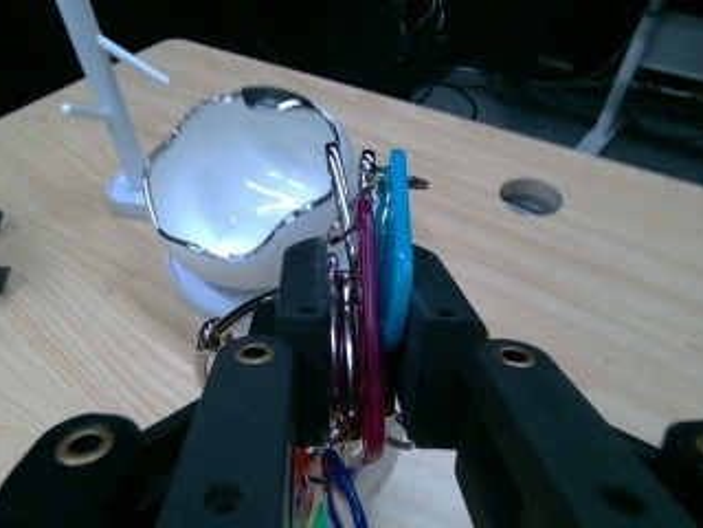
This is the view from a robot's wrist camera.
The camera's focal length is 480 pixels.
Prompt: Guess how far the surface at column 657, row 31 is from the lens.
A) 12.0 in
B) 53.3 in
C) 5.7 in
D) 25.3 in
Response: B) 53.3 in

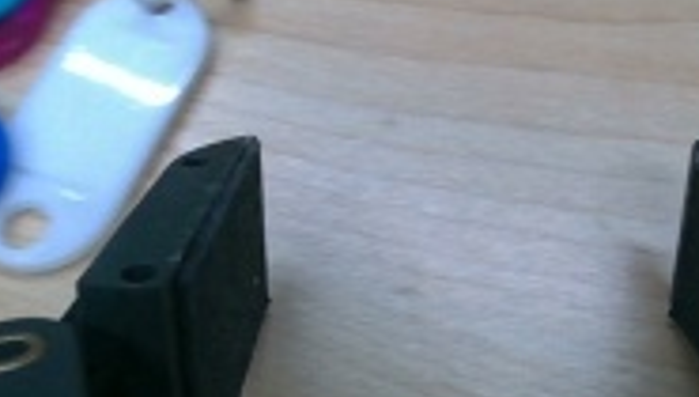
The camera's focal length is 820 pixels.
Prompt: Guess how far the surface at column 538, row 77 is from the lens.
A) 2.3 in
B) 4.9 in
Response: B) 4.9 in

